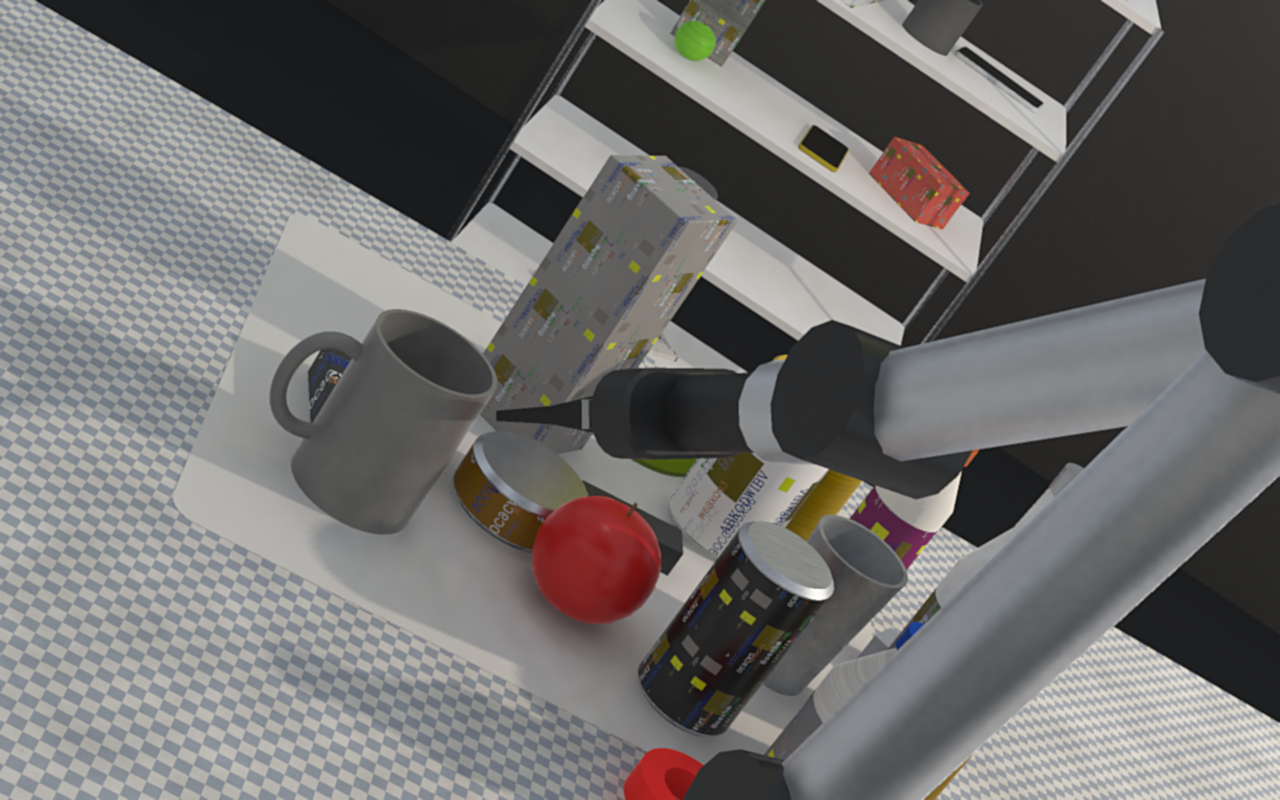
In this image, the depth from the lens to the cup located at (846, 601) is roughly 1.33 metres.
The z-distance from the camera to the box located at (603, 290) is 1.39 metres.
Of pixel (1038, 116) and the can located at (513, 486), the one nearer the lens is the can located at (513, 486).
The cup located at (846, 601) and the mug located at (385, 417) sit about 0.32 metres from each other.
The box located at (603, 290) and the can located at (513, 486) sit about 0.15 metres from each other.
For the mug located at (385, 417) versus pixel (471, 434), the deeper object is pixel (471, 434).
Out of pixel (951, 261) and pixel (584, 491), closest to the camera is pixel (584, 491).
